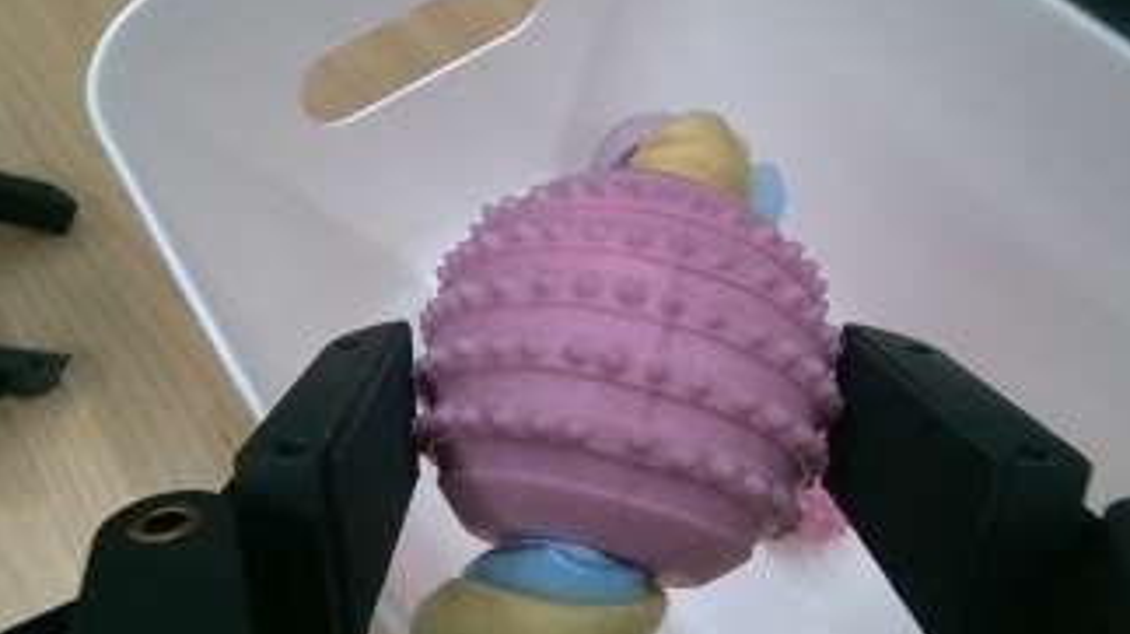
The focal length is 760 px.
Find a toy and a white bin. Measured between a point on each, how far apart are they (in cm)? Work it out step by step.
Toy: at (631, 401), depth ≈ 7.0 cm
White bin: at (1044, 215), depth ≈ 19.1 cm
Gap in the image plane ≈ 12.2 cm
Depth gap = 19.1 − 7.0 = 12.1 cm
Distance = √(gap in the image plane² + depth gap²) = √(12.2² + 12.1²) = 17.2 cm
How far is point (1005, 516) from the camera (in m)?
0.068
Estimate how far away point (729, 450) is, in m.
0.072
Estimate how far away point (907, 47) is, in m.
0.198
